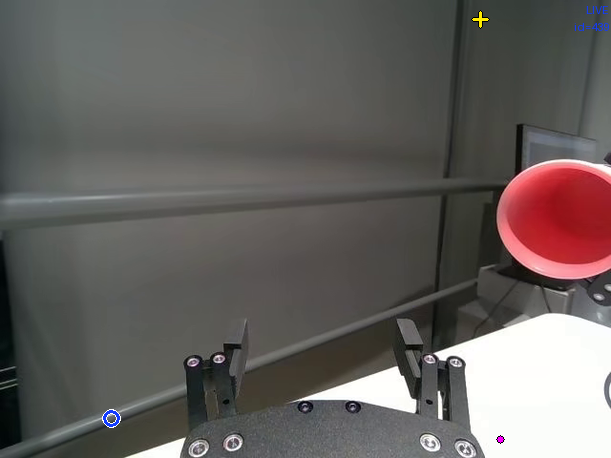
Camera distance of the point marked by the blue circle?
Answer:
60.5 centimeters
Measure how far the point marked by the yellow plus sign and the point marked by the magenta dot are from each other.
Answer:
150.3 centimeters
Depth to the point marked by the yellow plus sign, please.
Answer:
140.9 centimeters
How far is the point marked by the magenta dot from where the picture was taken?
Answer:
41.5 centimeters
